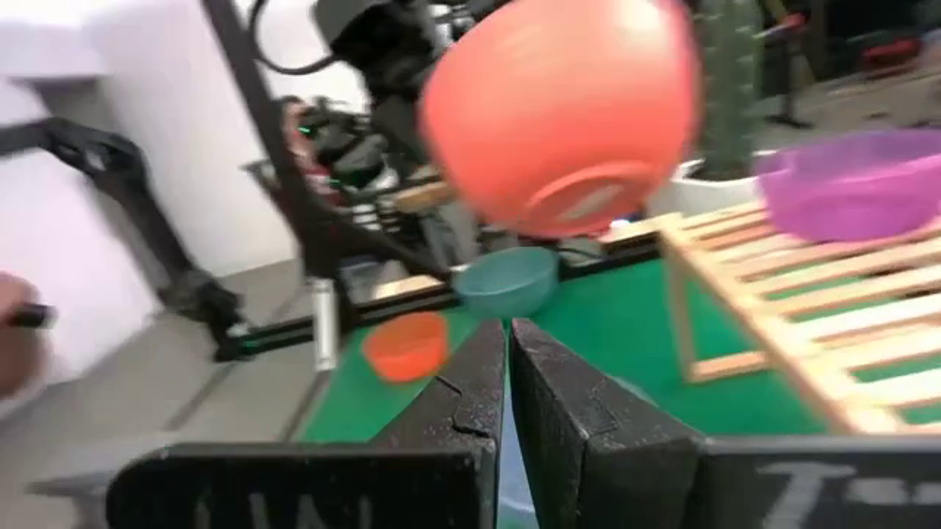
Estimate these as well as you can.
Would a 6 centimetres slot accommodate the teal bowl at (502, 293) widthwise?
nope
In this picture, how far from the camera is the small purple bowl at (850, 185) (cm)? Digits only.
30
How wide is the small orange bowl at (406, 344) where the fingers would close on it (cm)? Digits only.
11
